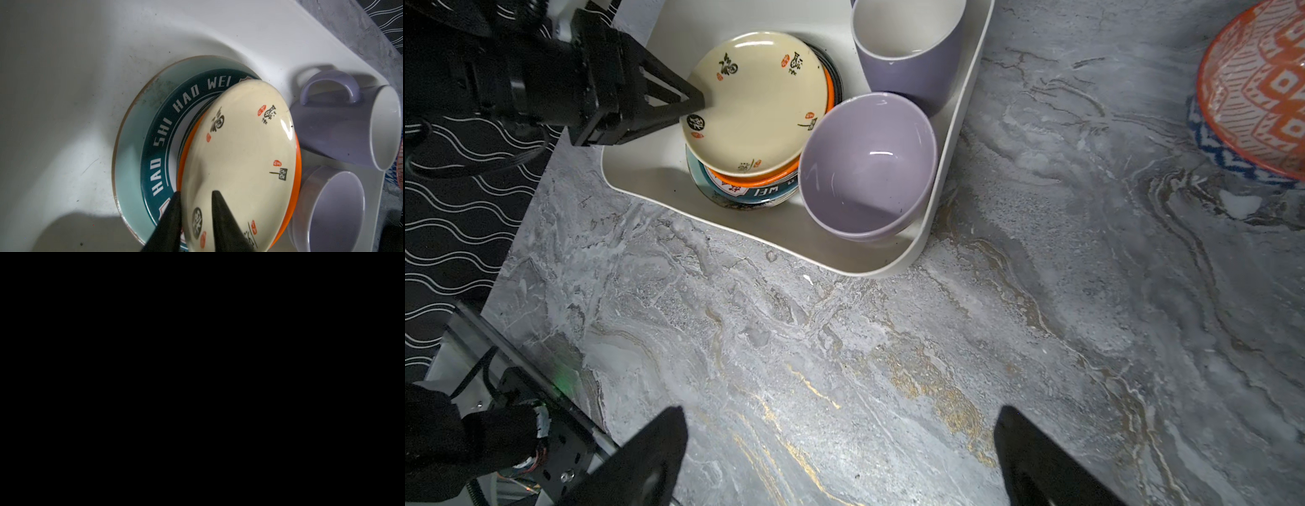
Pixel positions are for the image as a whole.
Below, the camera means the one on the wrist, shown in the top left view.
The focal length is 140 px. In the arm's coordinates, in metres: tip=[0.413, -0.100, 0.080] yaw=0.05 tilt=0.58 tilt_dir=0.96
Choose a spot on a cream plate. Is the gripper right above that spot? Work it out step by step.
Cream plate: at (237, 161)
Going straight down, the gripper lands at: (197, 200)
Gap right in the image ~ 0.045 m
Gap up in the image ~ 0.015 m
Image right, in the arm's axes = (cos(yaw), sin(yaw)) = (cos(0.05), sin(0.05)) = (0.999, 0.050)
Image up, in the arm's axes = (-sin(yaw), cos(yaw)) = (-0.050, 0.999)
Move = gap right * image right + gap up * image up = 0.045 * (0.999, 0.050) + 0.015 * (-0.050, 0.999) = (0.044, 0.017) m
Target = tip + move = (0.413, -0.100) + (0.044, 0.017) = (0.457, -0.083) m
Length of the move = sqrt(0.044**2 + 0.017**2) = 0.047 m
Lined up (within 0.02 m)? 0.047 >= 0.02, so no
